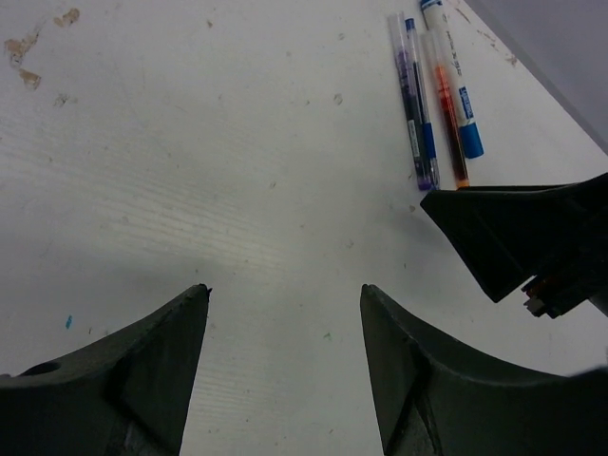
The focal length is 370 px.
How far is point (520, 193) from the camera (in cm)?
20.1
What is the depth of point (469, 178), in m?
0.346
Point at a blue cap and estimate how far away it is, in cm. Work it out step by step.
Location: (469, 135)
Edge pixels: (466, 125), (475, 157)
Span in the image = sqrt((475 - 466)**2 + (157 - 125)**2) = 33 px
Real span ~ 2.9 cm
Distance from the camera = focal length * real span / span in the image = 370 * 2.9 / 33 = 32.5 cm
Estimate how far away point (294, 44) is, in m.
0.247
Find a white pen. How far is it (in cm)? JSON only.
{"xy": [435, 19], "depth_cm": 30.3}
